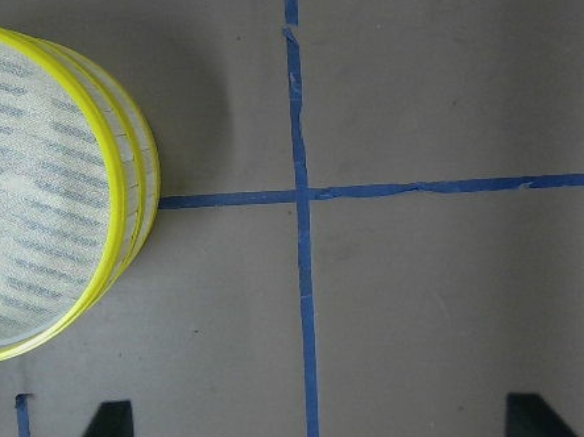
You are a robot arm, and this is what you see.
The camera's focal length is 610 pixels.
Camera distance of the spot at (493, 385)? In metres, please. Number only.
0.523
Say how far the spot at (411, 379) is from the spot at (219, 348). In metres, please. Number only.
0.163
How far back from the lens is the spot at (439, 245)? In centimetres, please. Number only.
50.2
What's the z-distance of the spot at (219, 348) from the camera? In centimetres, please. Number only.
51.5
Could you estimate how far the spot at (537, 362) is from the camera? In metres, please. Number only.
0.520
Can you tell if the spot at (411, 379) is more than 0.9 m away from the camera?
No
